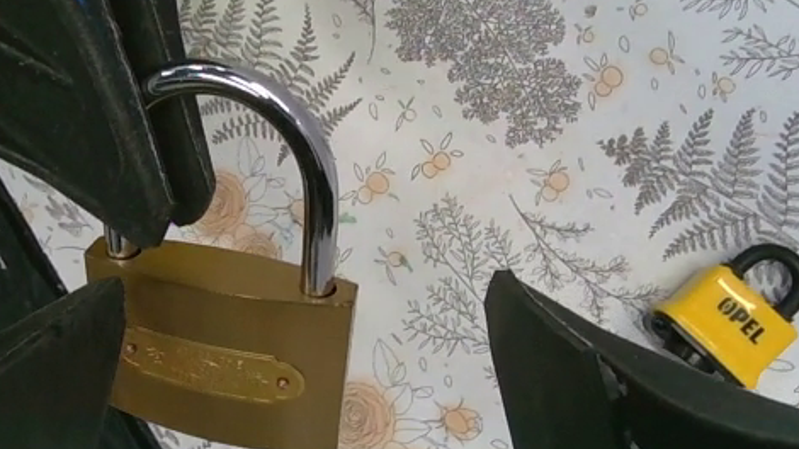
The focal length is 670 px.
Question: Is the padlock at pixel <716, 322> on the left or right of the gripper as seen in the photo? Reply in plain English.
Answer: Right, I think.

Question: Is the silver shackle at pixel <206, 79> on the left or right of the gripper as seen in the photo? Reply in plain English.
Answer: Left, I think.

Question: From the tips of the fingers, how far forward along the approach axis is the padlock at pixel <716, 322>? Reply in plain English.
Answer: The padlock at pixel <716, 322> is 6.6 centimetres ahead.

